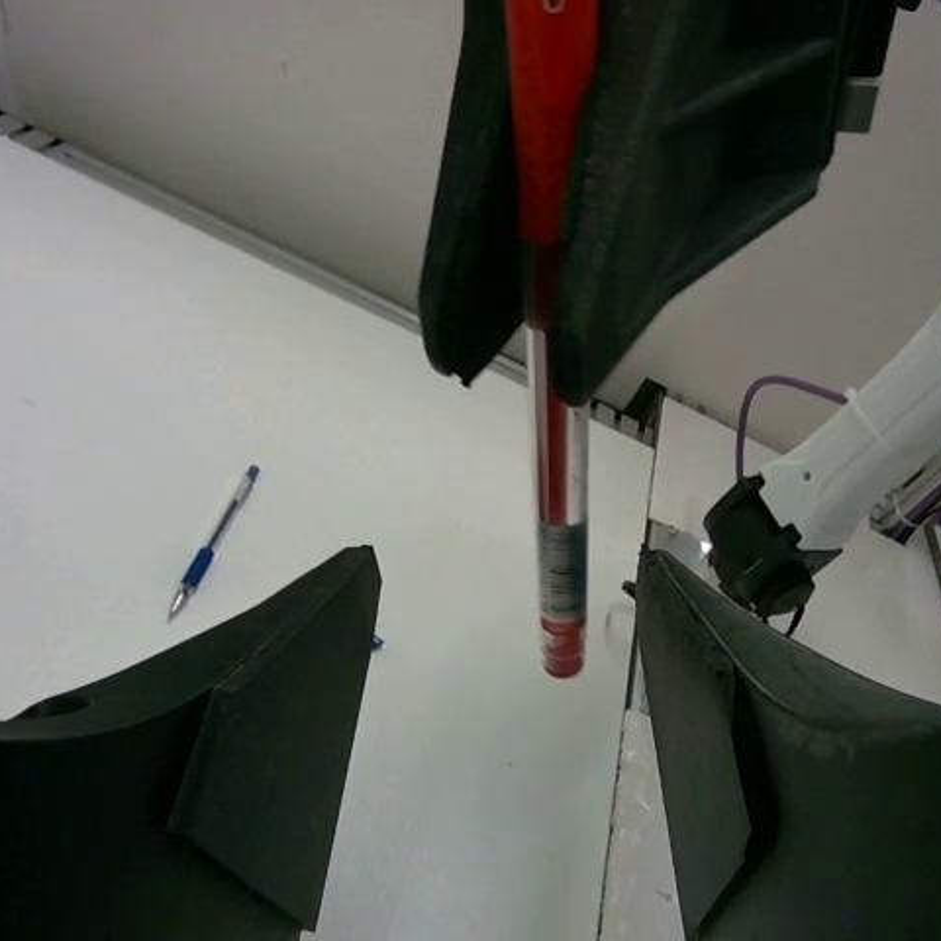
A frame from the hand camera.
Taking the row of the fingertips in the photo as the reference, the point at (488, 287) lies above it.
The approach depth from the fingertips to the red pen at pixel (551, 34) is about 1.4cm.
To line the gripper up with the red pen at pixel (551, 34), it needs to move 0.9cm right.
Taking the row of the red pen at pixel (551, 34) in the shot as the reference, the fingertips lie below it.
